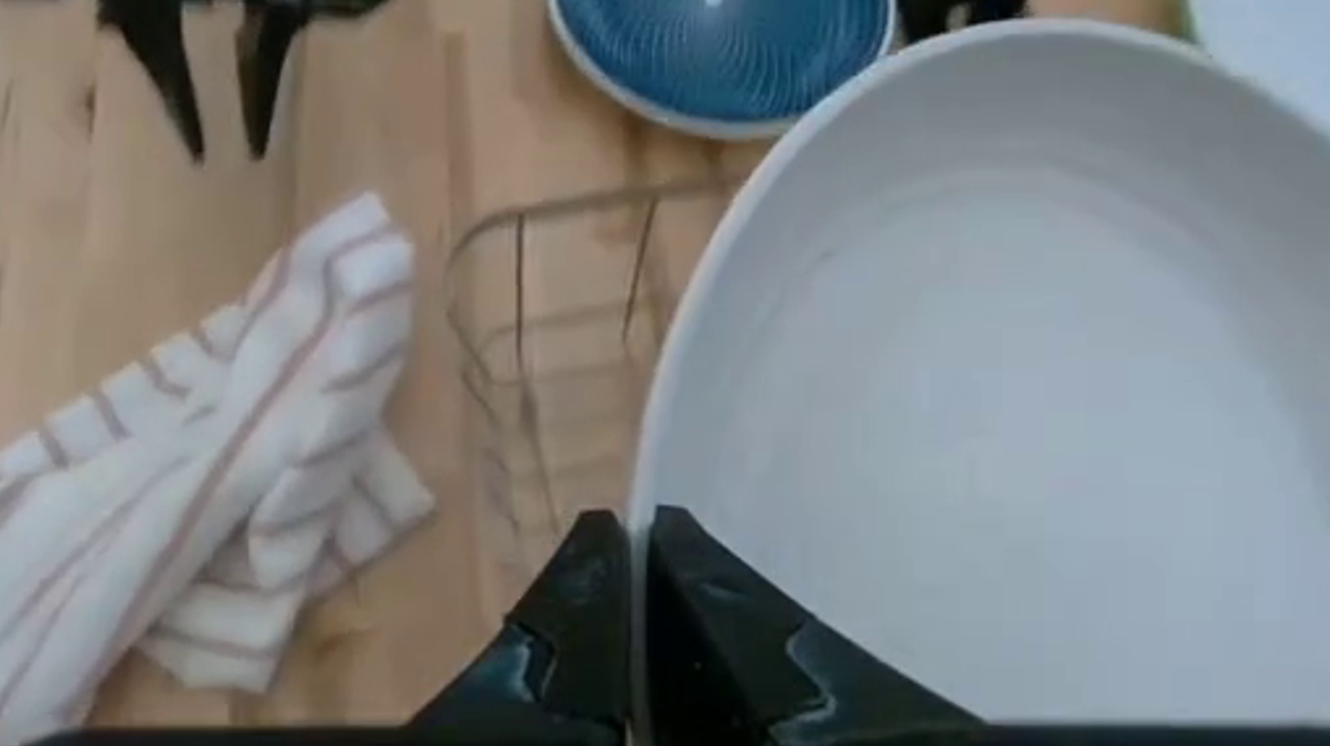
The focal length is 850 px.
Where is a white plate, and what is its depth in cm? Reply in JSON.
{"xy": [1009, 425], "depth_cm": 13.9}
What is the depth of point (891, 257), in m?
0.135
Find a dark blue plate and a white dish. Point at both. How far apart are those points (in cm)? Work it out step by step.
Dark blue plate: at (718, 37), depth ≈ 55.5 cm
White dish: at (1278, 1), depth ≈ 58.8 cm
Difference in the image plane ≈ 40.1 cm
Depth difference = 58.8 - 55.5 = 3.3 cm
Total distance = sqrt(difference in the image plane^2 + depth difference^2) = sqrt(40.1^2 + 3.3^2) = 40.2 cm
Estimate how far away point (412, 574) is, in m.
0.461
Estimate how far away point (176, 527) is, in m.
0.389
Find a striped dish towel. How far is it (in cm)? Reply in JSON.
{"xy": [184, 509], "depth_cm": 38.9}
